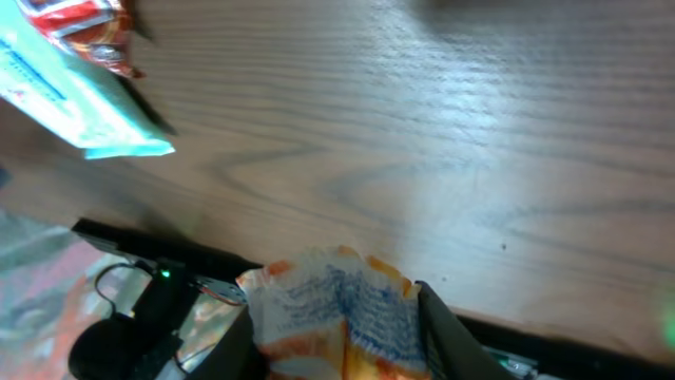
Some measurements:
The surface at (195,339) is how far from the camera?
42.6 centimeters.

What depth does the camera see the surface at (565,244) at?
18.9 centimeters.

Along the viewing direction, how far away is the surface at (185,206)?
32.7 centimeters.

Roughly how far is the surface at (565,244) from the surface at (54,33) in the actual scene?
27.2 centimeters.

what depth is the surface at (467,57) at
12.7 centimeters.

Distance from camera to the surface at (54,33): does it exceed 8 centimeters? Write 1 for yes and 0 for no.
1

